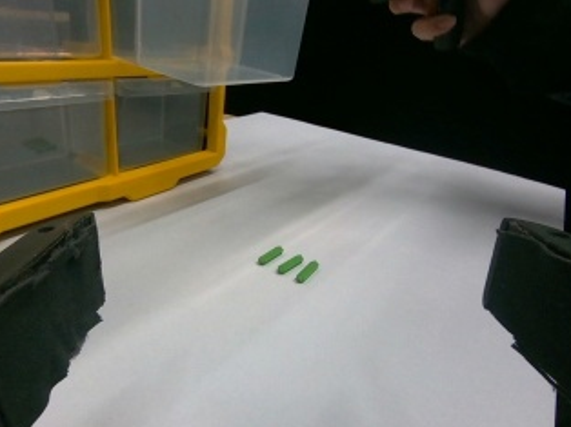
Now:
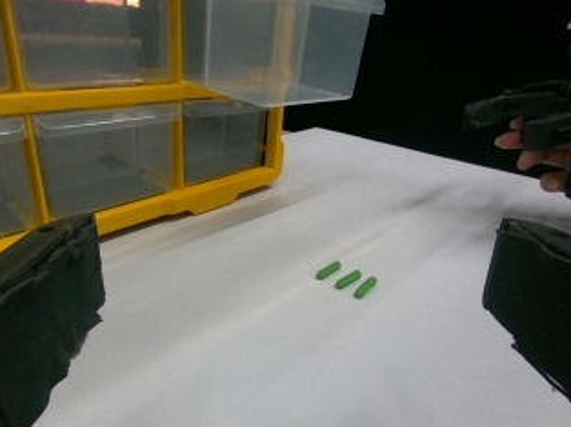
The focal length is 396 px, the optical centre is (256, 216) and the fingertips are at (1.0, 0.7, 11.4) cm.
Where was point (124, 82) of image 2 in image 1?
[46, 56]
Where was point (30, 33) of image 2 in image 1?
out of view
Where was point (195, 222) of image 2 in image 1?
[132, 209]
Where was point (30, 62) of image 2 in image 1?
out of view
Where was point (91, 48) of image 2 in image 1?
[4, 15]
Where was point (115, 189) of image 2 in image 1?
[42, 175]
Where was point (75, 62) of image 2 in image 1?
out of view
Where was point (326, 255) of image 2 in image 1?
[269, 241]
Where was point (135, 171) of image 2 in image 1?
[65, 155]
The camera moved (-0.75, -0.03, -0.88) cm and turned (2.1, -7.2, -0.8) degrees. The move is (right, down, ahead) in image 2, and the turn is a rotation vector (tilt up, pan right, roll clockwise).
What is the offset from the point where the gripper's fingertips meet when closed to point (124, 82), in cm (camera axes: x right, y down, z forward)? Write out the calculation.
In image 1: (46, 56)
Lens distortion: small
With the camera's turn undone = (46, 56) rotated by (-2.1, 7.2, 0.8) degrees = (110, 78)
Disparity in x = 110 − 124 = -14 px
Pixels from centre = 110 − 256 = -146 px
Depth = (focal length × move right − pixels from centre × move ahead) ÷ disparity = (396 × (-0.75) − (-146) × (-0.88)) ÷ (-14) = (-297 − 128.48) ÷ (-14) = -425.48 ÷ (-14) = 30.4 cm
Right of the camera = (x − centre x) × depth ÷ focal length = (124 − 256) × 30.4 ÷ 396 = -10.1 cm
Down from the camera = (y − centre y) × depth ÷ focal length = (82 − 216) × 30.4 ÷ 396 = -10.3 cm
Offset = (right, down, depth) − fingertips = (-10.1, -10.3, 30.4) − (1.0, 0.7, 11.4) = (-11.1, -11.0, 19.0) cm
Is that point where the fingertips would close? no
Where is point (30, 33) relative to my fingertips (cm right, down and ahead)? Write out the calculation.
In image 1: out of view, so can't triangulate
Depth by eye ≈ 24.4 cm
Right of the camera ≈ -14.1 cm
Down from the camera ≈ -11.4 cm
Offset = (right, down, depth) − fingertips = (-14.1, -11.4, 24.4) − (1.0, 0.7, 11.4) = (-15.1, -12.1, 13.0) cm
Is that point where the fingertips would close? no
